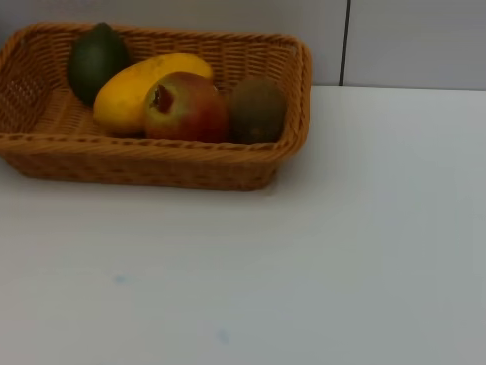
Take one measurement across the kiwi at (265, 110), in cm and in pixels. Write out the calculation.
True size ~ 5.2 cm
Endpoints: (229, 110), (285, 110)
Size in pixels = 285 - 229 = 56 px
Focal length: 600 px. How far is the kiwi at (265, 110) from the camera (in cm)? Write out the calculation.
Depth = focal length * true size / size in pixels = 600 * 5.2 / 56 = 55.7 cm
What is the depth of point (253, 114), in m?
0.549
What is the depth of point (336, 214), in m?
0.541
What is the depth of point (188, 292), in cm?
47.6
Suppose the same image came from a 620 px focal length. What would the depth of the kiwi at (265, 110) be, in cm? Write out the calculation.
Depth = focal length * true size / size in pixels = 620 * 5.2 / 56 = 57.6 cm
